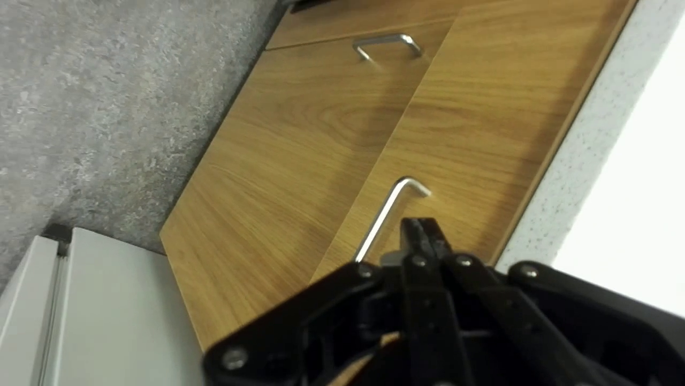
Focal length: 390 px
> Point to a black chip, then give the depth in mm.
I don't see a black chip.
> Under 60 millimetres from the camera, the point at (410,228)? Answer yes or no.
No
